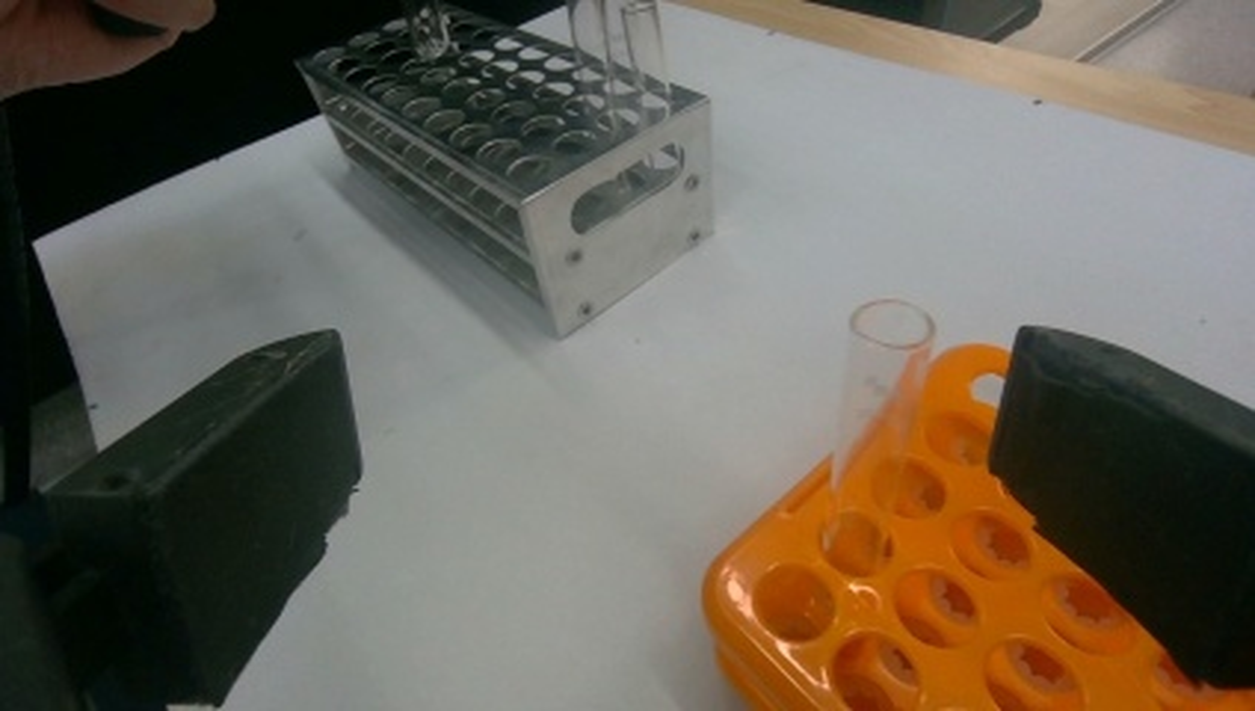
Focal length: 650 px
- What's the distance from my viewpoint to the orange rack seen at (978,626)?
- The orange rack seen at (978,626) lies at roughly 14.3 centimetres from the camera.
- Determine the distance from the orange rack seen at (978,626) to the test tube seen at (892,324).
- Measured in 3D, the distance from the orange rack seen at (978,626) to the test tube seen at (892,324) is 7.6 centimetres.
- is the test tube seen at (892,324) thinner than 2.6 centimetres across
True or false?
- true
